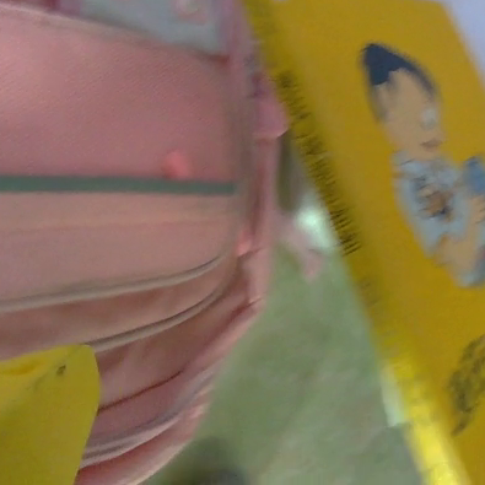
- Would an arrow drawn from the gripper pointing toward the book at (431, 203) aim to the right or left?
- Right.
- Would a small move of the gripper to the camera's left take it farther from the book at (431, 203)?
- Yes.
- Which half, bottom or top, does the bag at (63, 141) occupy after the frame is given a three-quarter turn anticlockwise?
- Top.
